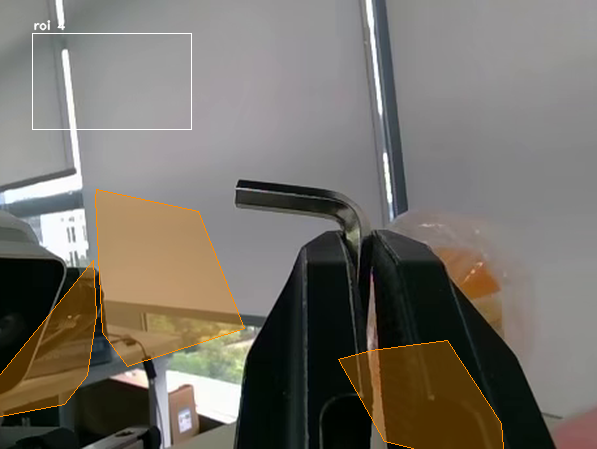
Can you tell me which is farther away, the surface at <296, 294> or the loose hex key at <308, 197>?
The loose hex key at <308, 197>

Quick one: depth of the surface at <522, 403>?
Approx. 6.2 cm

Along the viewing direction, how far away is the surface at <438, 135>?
Approx. 81.6 cm

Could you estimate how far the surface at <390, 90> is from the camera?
Approx. 85.6 cm

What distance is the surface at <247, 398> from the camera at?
Approx. 6.4 cm

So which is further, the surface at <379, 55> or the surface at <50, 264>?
The surface at <379, 55>

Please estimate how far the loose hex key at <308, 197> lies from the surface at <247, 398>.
Approx. 4.8 cm

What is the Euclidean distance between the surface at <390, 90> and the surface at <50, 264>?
Approx. 79.3 cm

